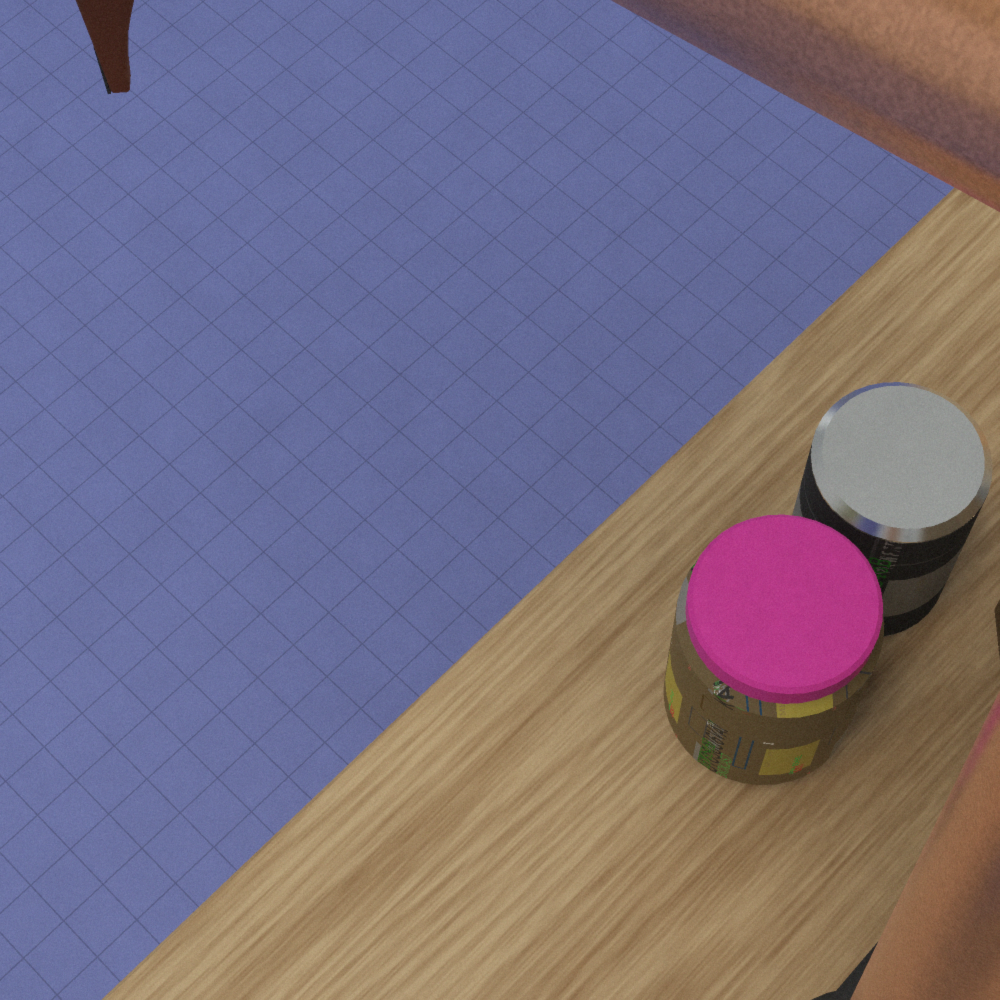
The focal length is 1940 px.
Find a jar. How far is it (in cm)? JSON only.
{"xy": [772, 648], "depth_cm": 75.4}
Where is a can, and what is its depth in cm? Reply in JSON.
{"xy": [899, 488], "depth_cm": 78.5}
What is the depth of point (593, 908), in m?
0.82
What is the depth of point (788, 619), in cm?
75.9
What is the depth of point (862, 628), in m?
0.76
